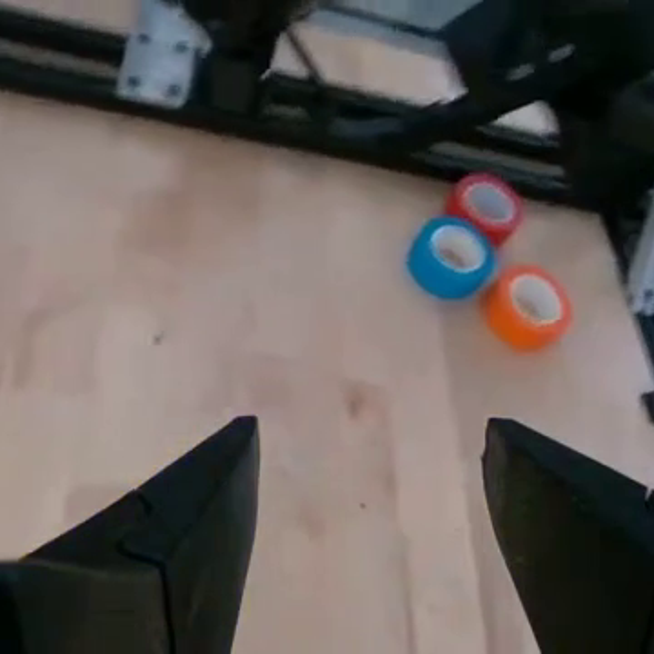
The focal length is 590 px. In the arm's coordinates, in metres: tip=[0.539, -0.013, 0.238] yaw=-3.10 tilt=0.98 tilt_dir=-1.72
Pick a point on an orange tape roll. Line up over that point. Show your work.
Orange tape roll: pixel (524, 300)
Where the gripper would land: (209, 624)
Error right in the picture ≈ 0.213 m
Error up in the picture ≈ 0.226 m
Picture right, in the arm's axes = (cos(yaw), sin(yaw)) = (cos(-3.10), sin(-3.10)) = (-0.999, -0.042)
Picture up, in the arm's axes = (-sin(yaw), cos(yaw)) = (0.042, -0.999)
Move = error right × picture right + error up × picture up = 0.213 × (-0.999, -0.042) + 0.226 × (0.042, -0.999) = (-0.203, -0.235) m
Target = tip + move = (0.539, -0.013) + (-0.203, -0.235) = (0.336, -0.248) m
Length of the move = √((-0.203)² + (-0.235)²) = 0.311 m
Lined up already (within 0.02 m)? 0.311 ≥ 0.02, so no
